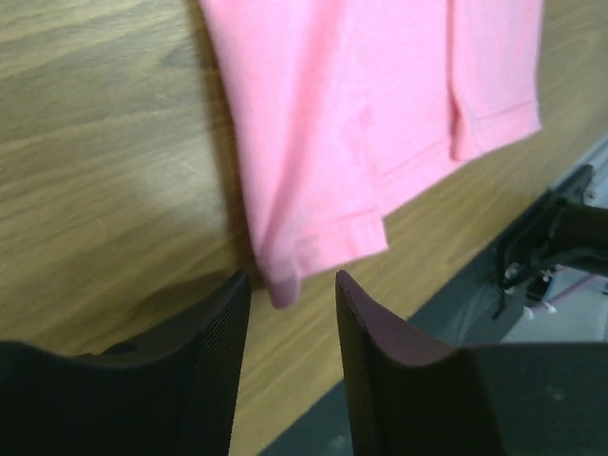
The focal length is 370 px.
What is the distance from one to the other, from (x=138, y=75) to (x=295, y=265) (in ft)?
0.317

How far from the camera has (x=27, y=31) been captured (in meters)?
0.097

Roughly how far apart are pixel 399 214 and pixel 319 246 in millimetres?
63

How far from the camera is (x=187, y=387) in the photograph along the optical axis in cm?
7.0

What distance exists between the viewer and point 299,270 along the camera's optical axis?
0.571 ft

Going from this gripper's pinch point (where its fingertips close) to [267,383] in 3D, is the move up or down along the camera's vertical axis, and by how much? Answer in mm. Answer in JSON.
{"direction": "down", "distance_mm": 58}

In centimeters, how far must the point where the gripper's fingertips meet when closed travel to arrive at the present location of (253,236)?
2.2

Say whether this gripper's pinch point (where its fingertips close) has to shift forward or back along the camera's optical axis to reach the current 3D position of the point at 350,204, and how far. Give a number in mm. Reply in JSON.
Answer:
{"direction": "forward", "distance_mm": 37}

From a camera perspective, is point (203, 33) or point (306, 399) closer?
point (203, 33)

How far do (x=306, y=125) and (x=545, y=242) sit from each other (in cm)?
29.7

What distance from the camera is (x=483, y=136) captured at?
0.250 meters

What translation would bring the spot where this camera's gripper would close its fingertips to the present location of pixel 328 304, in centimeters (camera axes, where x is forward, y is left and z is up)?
(4.8, -1.7, -2.2)

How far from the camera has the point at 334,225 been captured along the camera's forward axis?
183 mm

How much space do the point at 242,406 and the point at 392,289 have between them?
111mm

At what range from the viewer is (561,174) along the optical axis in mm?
374

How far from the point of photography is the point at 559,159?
357 mm

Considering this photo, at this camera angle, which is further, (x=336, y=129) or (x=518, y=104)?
(x=518, y=104)

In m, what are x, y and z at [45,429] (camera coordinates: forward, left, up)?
(0.038, 0.027, -0.020)

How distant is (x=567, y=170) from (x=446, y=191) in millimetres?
228

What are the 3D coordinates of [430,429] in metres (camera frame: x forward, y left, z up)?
(0.044, -0.015, -0.023)

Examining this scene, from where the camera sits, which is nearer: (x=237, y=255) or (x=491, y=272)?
(x=237, y=255)

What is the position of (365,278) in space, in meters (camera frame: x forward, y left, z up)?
(0.212, -0.033, -0.026)

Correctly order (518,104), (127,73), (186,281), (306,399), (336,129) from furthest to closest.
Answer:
1. (518,104)
2. (306,399)
3. (336,129)
4. (186,281)
5. (127,73)

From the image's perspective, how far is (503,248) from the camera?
32.1 centimetres

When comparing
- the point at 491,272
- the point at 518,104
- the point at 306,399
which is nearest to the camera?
the point at 306,399

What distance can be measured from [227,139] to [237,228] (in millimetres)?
36

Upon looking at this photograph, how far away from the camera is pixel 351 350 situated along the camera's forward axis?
0.304 ft
